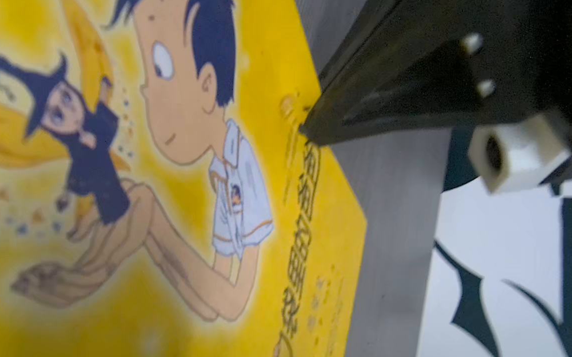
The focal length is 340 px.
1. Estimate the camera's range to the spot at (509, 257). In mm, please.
459 mm
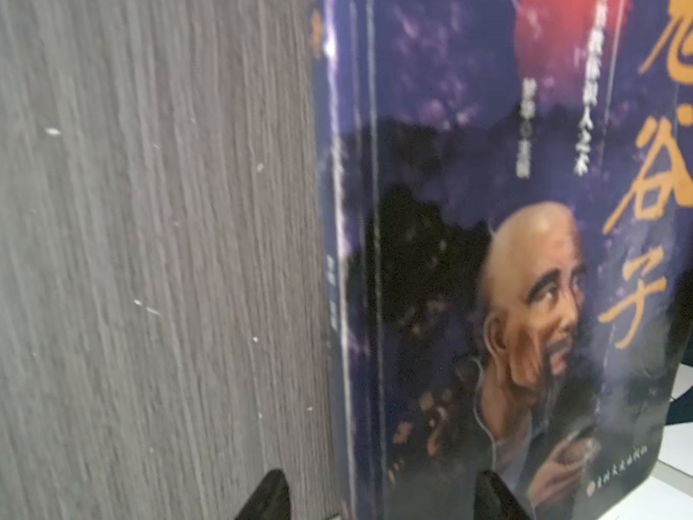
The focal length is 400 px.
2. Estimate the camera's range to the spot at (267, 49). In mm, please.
155 mm
